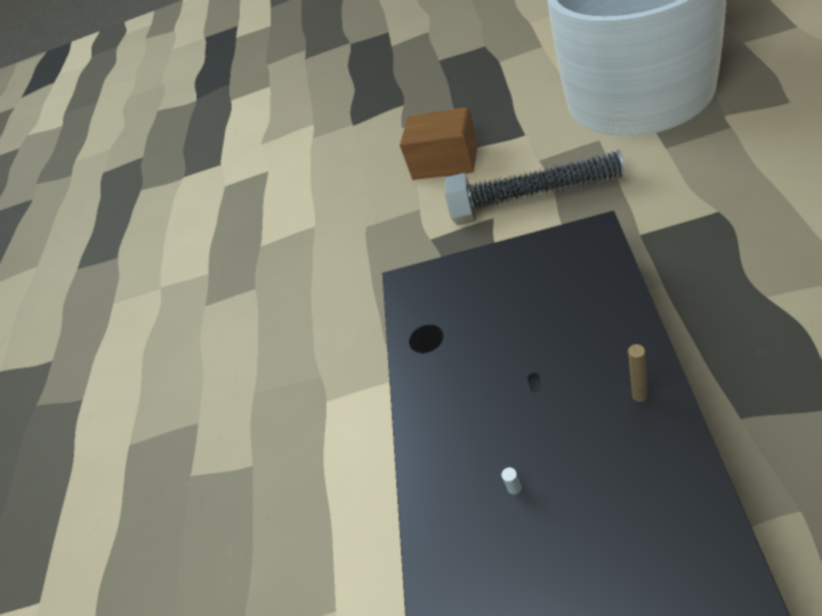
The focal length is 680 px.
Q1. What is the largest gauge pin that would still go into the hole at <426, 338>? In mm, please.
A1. ~16 millimeters

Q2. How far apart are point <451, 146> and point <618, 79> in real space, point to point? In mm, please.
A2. ~101 millimeters

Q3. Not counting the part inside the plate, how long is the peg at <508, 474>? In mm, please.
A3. ~11 millimeters

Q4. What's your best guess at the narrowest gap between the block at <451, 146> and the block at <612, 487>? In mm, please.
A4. ~101 millimeters

